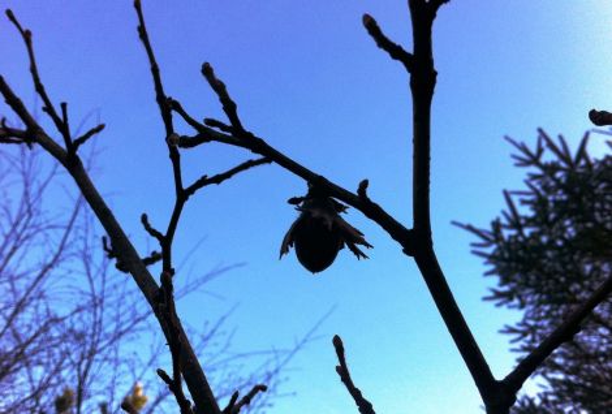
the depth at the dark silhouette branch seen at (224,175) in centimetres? ~30.9 centimetres.
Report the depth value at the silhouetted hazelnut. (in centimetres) ~29.9 centimetres.
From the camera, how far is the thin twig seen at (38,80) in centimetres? ~33.0 centimetres.
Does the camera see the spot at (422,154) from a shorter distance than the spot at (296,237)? Yes.
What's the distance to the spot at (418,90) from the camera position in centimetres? ~22.6 centimetres.
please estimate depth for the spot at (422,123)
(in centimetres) ~22.8 centimetres.
